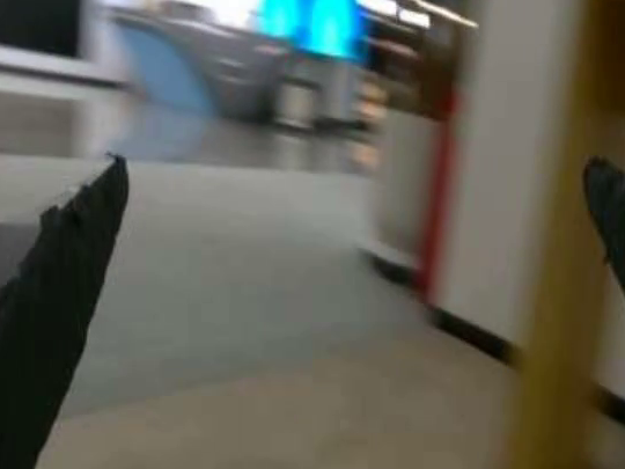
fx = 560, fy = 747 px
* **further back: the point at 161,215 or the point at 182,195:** the point at 182,195
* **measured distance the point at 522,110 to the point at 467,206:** 0.25m
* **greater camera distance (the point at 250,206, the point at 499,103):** the point at 250,206
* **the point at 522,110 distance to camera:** 1.49m
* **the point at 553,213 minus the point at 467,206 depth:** -0.78m
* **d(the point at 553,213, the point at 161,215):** 1.76m
